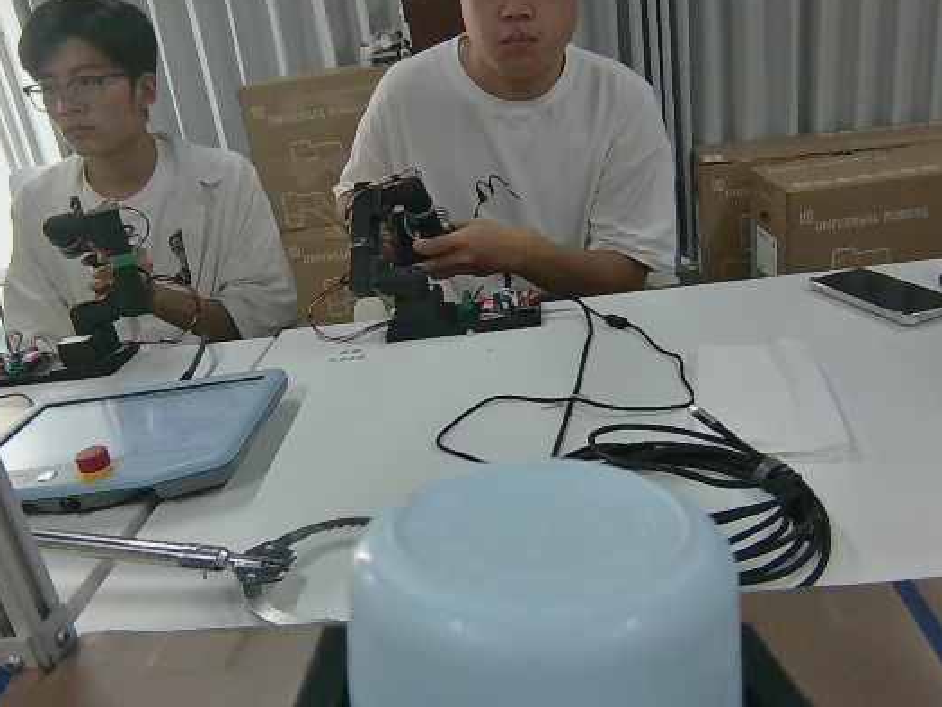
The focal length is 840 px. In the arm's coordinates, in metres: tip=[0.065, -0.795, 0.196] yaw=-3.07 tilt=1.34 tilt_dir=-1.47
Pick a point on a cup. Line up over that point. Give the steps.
Cup: pixel (543, 626)
Where the gripper would land: (534, 664)
Offset right in the image ~ 0.003 m
Offset up in the image ~ -0.044 m (measured parallel to the ground, though from here the point appears above the landing spot)
Image right, in the arm's axes = (cos(yaw), sin(yaw)) = (cos(-3.07), sin(-3.07)) = (-0.997, -0.072)
Image up, in the arm's axes = (-sin(yaw), cos(yaw)) = (0.072, -0.997)
Move = offset right * image right + offset up * image up = 0.003 * (-0.997, -0.072) + (-0.044) * (0.072, -0.997) = (-0.006, 0.044) m
Goal = tip + move = (0.065, -0.795) + (-0.006, 0.044) = (0.059, -0.751) m
Length of the move = sqrt((-0.006)**2 + 0.044**2) = 0.044 m
Lined up to begin with (within 0.02 m)? 0.044 >= 0.02, so no
